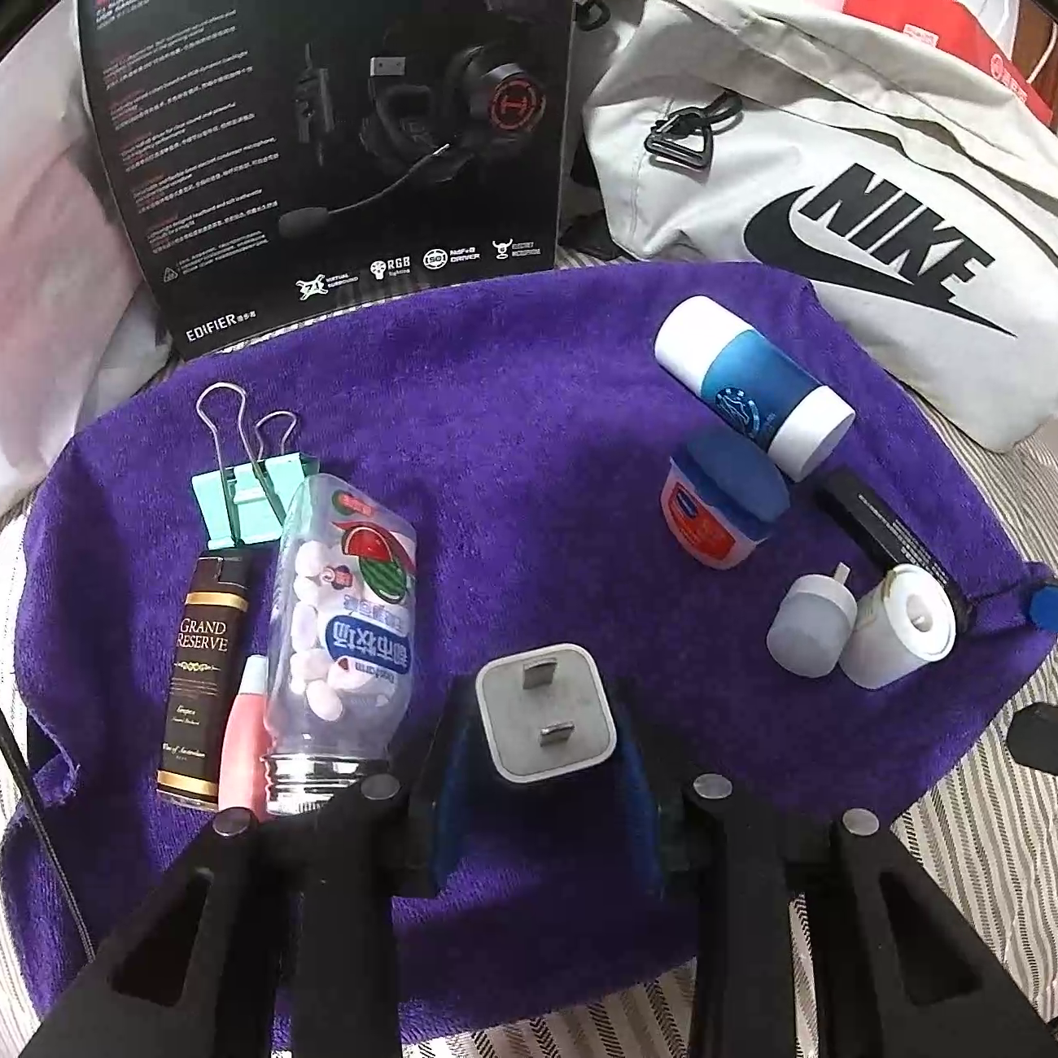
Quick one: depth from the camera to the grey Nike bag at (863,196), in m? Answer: About 0.144 m from the camera.
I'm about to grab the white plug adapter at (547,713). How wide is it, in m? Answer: The white plug adapter at (547,713): about 0.027 m.
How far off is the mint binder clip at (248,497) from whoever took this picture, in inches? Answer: Maybe 5.4 in.
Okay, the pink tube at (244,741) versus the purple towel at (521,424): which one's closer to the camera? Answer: The pink tube, I think.
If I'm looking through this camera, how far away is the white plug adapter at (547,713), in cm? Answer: Roughly 10.1 cm from the viewpoint.
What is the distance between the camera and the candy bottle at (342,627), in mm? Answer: Around 102 mm.
